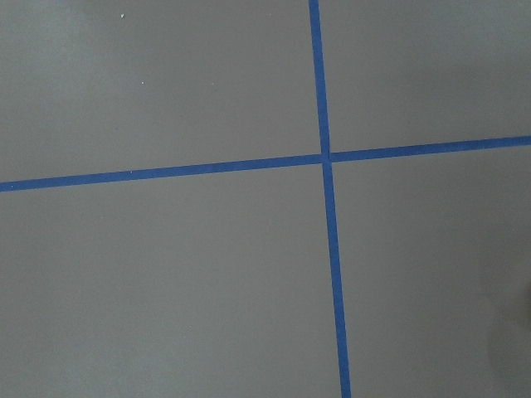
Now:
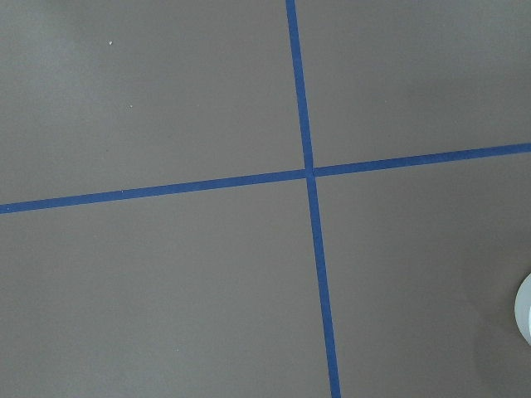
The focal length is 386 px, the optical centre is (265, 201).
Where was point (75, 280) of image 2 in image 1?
[79, 262]
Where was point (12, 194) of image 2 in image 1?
[15, 171]
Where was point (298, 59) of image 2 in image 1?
[317, 40]
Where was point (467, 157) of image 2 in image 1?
[488, 147]
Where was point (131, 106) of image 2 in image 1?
[142, 83]
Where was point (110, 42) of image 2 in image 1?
[122, 15]
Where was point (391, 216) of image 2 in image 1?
[408, 206]
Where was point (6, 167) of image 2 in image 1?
[9, 142]
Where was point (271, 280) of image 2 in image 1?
[283, 268]
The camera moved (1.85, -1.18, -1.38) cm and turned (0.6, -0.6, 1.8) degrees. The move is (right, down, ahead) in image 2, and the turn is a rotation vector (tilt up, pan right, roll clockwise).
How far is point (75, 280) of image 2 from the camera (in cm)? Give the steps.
In image 1: (79, 262)
Lens distortion: small
With the camera's turn undone = (79, 262) rotated by (-0.6, 0.6, -1.8) degrees = (86, 272)
Parallax in x = 86 − 75 = 11 px
Pixels from centre = 86 − 265 = -179 px
Depth = (focal length × move right − pixels from centre × move ahead) / parallax = (386 × 1.85 − (-179) × (-1.38)) / 11 = (714.1 − 247.02) / 11 = 467.08 / 11 = 42.5 cm
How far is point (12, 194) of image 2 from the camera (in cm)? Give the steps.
In image 1: (15, 171)
Lens distortion: small
With the camera's turn undone = (15, 171) rotated by (-0.6, 0.6, -1.8) degrees = (20, 183)
Parallax in y = 183 − 194 = -11 px
Pixels from centre = 183 − 201 = -18 px
Depth = (focal length × move down − pixels from centre × move ahead) / parallax = (386 × (-1.18) − (-18) × (-1.38)) / (-11) = (-455.48 − 24.84) / (-11) = -480.32 / (-11) = 43.7 cm
